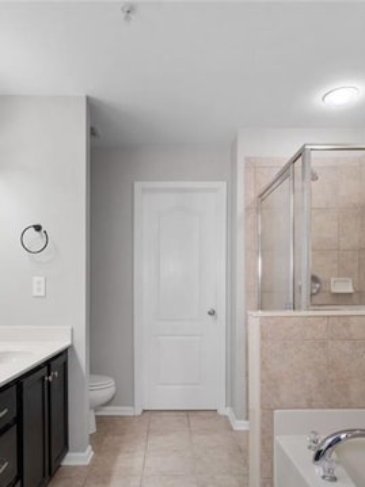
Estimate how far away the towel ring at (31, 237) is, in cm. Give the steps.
Endpoints: (34, 223), (34, 255)
True span: about 20.6 cm
Span in the image = 255 - 223 = 32 px
Focal length: about 370 px
Depth = focal length * true span / span in the image = 370 * 20.6 / 32 = 238.2 cm
